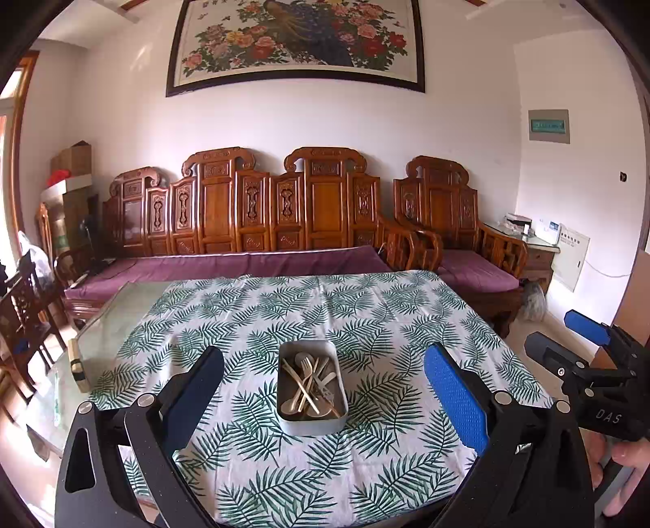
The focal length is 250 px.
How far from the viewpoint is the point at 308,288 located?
876 millimetres

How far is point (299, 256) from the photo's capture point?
1.44 meters

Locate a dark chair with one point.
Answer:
(20,309)

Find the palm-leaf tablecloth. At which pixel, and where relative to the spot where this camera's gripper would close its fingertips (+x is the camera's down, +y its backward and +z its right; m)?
[366, 321], offset (0.094, -0.574, 0.119)

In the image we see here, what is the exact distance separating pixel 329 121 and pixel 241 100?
60.0cm

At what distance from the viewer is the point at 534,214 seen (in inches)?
59.07

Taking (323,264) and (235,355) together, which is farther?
(323,264)

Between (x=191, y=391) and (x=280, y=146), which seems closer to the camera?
(x=191, y=391)

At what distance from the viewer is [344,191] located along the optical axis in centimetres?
151.3

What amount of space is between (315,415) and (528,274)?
1722 mm

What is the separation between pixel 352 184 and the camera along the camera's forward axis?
4.946 feet

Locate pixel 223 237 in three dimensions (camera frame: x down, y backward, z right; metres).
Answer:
(-0.252, -1.504, -0.650)

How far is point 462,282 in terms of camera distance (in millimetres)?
1131

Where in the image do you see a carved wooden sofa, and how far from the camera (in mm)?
[284, 228], 1530 mm

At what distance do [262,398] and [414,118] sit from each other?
1.80m

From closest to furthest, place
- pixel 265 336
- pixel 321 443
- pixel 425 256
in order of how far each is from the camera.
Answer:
pixel 321 443, pixel 265 336, pixel 425 256

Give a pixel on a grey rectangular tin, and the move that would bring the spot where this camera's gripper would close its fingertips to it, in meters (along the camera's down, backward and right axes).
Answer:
[312,423], offset (0.203, -0.226, -0.020)

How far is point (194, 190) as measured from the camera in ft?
4.66

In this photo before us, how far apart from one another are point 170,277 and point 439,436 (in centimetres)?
136.5

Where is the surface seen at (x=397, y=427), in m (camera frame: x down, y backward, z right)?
(0.281, -0.391, 0.136)

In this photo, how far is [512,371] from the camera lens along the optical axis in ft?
1.57
